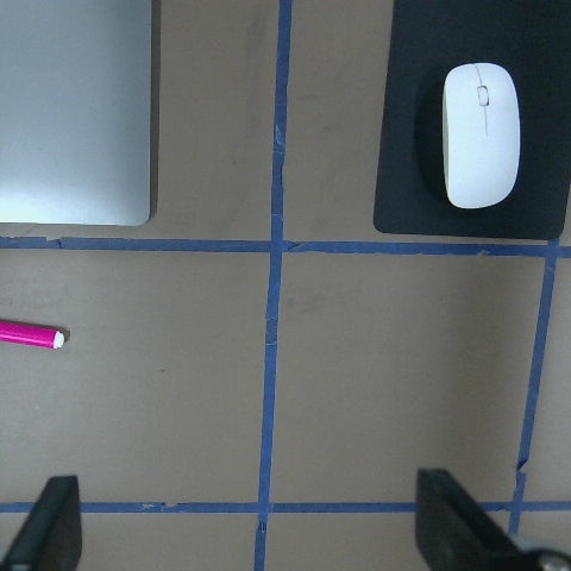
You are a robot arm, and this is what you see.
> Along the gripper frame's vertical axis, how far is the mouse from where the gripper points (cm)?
17.0 centimetres up.
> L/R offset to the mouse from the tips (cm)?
20.1 centimetres right.
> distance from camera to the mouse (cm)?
42.7 centimetres.
